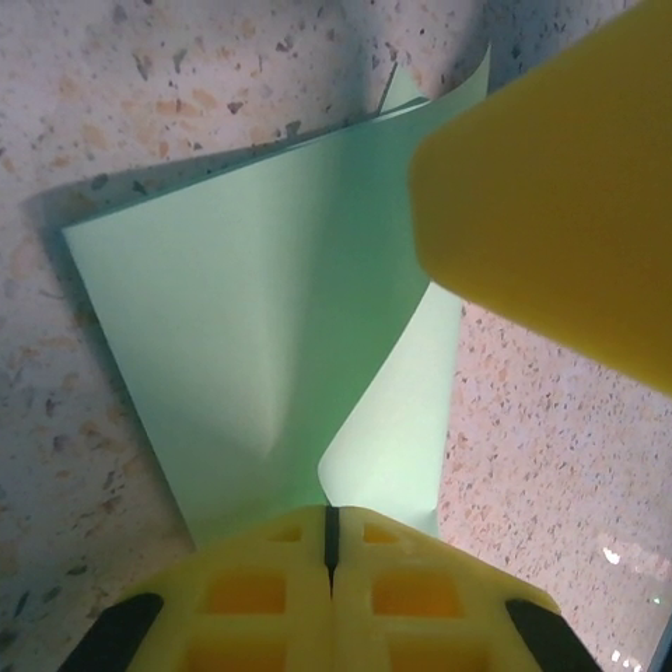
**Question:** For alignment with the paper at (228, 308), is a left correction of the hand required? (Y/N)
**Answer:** Y.

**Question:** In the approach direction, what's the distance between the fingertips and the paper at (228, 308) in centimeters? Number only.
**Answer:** 1

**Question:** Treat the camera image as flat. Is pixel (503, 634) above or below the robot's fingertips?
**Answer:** Below.

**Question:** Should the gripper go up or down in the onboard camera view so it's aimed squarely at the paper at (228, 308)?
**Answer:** up

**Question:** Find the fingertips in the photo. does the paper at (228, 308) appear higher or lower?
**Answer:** Higher.

